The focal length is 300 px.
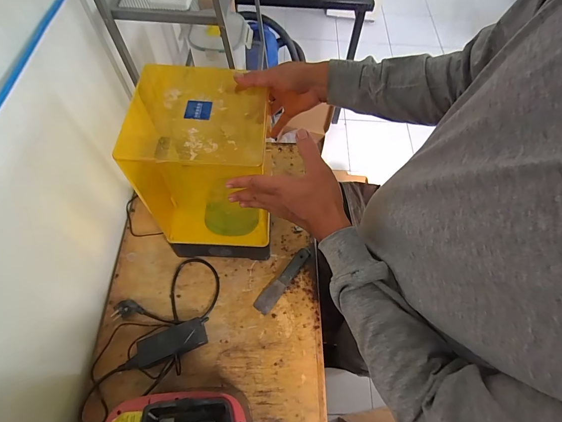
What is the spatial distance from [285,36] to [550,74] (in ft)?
5.907

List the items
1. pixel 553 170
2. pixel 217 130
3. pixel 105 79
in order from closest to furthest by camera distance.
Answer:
pixel 553 170 < pixel 217 130 < pixel 105 79

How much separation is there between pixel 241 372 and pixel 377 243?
44.0 centimetres

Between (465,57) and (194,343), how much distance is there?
26.63 inches

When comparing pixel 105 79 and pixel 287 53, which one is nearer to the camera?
pixel 105 79

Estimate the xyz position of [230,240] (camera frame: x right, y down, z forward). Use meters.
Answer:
(-0.114, 0.069, 0.678)

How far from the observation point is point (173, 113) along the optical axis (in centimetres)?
47.4

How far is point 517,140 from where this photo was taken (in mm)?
225

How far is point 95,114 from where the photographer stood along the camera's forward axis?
0.705 m

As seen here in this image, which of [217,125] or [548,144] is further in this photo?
[217,125]

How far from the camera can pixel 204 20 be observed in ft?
2.174

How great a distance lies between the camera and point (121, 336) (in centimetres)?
64.0

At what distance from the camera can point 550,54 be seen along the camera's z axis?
0.214 m

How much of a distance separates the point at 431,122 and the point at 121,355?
0.739 metres

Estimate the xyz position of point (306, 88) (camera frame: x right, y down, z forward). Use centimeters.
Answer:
(4.2, -20.3, 51.0)

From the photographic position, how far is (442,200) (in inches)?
11.00

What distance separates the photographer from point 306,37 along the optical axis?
2128mm

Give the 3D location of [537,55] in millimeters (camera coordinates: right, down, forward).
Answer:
(193, -116, 228)

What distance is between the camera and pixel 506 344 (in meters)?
0.204

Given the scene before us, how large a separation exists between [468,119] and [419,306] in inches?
7.43

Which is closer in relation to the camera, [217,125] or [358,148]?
[217,125]

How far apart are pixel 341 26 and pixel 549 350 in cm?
244.3

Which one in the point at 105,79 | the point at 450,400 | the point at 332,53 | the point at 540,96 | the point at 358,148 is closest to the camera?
the point at 540,96
